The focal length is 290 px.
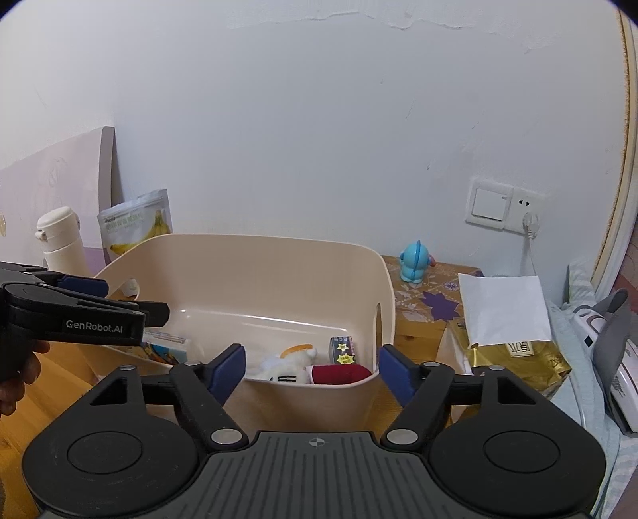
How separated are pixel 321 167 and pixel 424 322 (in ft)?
1.06

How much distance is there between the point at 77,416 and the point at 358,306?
315 mm

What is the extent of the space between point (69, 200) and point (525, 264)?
1.11 metres

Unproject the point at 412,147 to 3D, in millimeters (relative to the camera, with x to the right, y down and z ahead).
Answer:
(169, -235, 468)

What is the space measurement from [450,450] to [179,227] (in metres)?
0.70

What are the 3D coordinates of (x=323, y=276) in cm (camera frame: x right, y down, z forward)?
(1.0, -0.7, 35.1)

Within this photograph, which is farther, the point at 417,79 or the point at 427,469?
the point at 417,79

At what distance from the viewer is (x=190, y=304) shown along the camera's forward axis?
0.40 m

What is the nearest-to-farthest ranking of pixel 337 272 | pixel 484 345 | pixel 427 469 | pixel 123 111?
1. pixel 427 469
2. pixel 484 345
3. pixel 337 272
4. pixel 123 111

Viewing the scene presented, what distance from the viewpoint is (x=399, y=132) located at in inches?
18.07

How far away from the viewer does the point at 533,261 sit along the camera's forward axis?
1.694 feet

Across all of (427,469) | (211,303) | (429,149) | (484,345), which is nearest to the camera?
(427,469)

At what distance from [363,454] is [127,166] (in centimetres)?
76.4

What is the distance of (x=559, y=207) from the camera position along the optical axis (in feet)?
1.47

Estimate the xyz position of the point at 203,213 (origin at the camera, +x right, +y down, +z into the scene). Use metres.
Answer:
(-0.244, -0.149, 0.606)

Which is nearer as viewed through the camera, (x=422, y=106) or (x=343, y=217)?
(x=422, y=106)

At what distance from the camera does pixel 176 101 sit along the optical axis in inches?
19.08

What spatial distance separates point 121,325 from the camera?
13.7 cm

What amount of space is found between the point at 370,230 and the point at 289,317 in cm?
26.6

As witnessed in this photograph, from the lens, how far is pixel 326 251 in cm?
33.7

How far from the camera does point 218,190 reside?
22.54 inches

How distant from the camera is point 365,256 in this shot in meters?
0.32

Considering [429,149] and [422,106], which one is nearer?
[422,106]
